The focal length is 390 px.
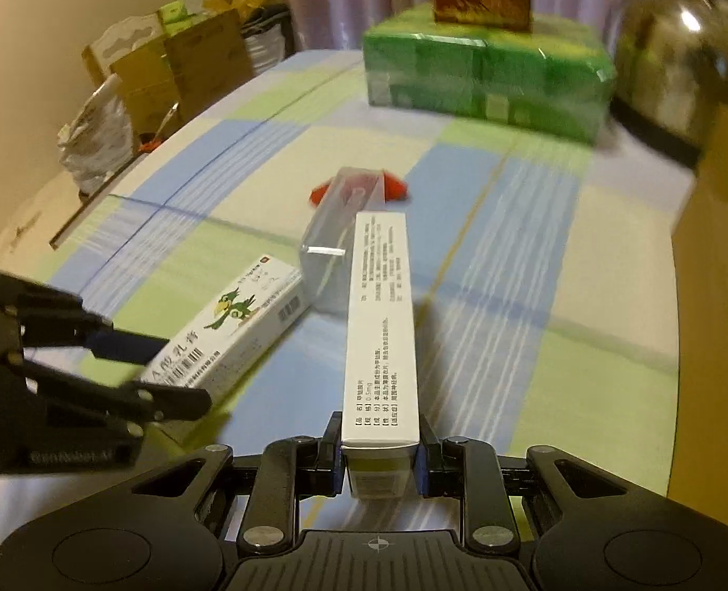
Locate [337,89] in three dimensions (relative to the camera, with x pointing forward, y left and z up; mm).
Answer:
(473, 37, 276)

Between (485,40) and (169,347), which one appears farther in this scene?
(485,40)

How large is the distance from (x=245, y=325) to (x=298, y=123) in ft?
1.003

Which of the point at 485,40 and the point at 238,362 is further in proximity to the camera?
the point at 485,40

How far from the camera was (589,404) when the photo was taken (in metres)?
0.182

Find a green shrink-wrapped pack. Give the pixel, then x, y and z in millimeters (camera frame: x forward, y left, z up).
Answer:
[488, 81], at (340, -123, 219)

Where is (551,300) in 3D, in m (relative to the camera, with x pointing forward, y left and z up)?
(0.228, -0.118, -0.001)

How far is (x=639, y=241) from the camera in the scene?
9.95 inches

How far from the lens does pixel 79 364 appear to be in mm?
242

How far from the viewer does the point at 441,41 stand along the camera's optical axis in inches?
12.92

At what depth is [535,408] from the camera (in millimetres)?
186

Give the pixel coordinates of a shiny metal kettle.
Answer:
(704, 55)

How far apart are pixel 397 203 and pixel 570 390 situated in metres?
0.188

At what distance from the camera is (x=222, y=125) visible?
1.484ft

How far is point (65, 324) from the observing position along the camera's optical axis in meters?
0.155

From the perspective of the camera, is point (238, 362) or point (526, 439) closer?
point (526, 439)

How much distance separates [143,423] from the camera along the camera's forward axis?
14.0 cm

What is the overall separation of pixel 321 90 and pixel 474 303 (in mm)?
395

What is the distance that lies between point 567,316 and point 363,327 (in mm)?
156
